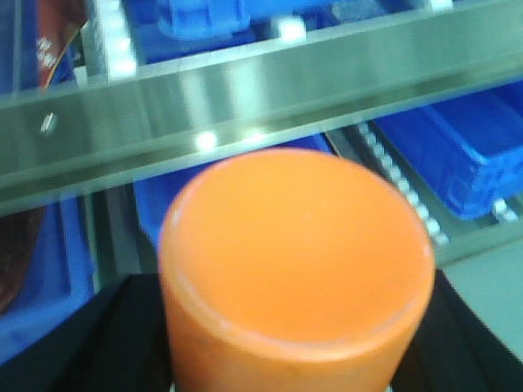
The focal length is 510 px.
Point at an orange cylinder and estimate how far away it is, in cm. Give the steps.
Location: (294, 254)
Edges: (162, 288), (432, 288)
Span in the image = 432 - 162 = 270 px
Physical span ≈ 4.4 cm
Depth = focal length * physical span / span in the image = 510 * 4.4 / 270 = 8.3 cm
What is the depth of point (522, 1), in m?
0.49
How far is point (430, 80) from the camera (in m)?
0.50
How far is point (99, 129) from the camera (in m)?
0.41
